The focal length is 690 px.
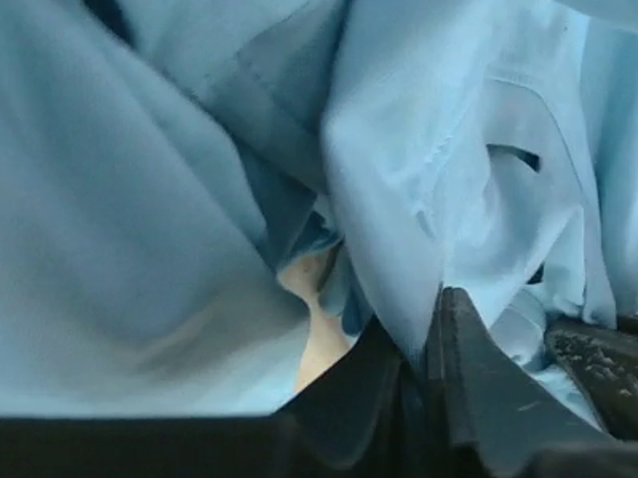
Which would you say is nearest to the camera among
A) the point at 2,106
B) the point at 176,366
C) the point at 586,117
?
the point at 2,106

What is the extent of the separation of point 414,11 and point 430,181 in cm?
4.0

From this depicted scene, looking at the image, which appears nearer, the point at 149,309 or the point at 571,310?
the point at 149,309

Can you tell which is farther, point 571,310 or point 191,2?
point 571,310

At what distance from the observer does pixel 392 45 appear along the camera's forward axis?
109mm

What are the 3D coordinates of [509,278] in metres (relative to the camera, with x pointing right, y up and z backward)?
(0.052, -0.011, -0.184)

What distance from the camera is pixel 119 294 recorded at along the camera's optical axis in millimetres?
104

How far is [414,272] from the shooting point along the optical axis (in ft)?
0.41

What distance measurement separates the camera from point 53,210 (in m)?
0.10

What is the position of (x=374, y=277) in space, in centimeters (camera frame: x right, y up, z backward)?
(1.0, -0.6, -11.7)

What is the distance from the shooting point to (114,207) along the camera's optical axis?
9.9 centimetres

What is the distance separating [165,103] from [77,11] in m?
0.02

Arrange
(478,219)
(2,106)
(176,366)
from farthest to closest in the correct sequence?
1. (478,219)
2. (176,366)
3. (2,106)

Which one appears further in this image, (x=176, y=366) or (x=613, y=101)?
(x=613, y=101)

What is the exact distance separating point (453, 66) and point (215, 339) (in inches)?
2.40

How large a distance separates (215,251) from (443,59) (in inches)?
1.92

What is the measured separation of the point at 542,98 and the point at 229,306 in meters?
0.13

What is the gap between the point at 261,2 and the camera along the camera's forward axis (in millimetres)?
102

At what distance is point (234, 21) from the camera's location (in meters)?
0.10

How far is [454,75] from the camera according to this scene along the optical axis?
0.403ft

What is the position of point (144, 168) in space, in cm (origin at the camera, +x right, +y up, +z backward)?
(-2.3, 1.0, -9.8)

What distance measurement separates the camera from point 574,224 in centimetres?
21.0

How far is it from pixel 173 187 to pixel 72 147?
1.4 cm
